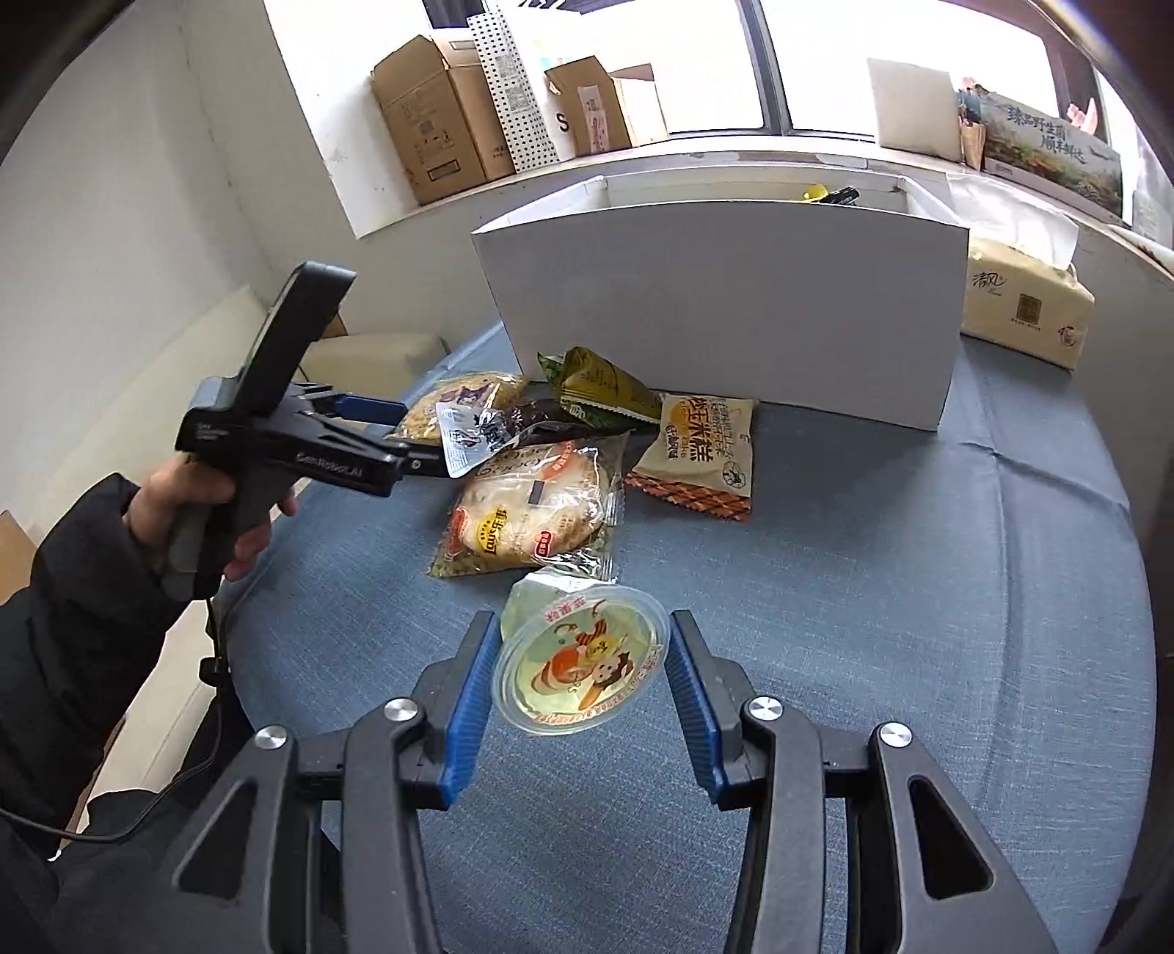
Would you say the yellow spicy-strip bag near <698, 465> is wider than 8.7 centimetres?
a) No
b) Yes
a
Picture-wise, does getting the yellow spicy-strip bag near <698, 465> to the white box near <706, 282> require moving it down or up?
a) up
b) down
a
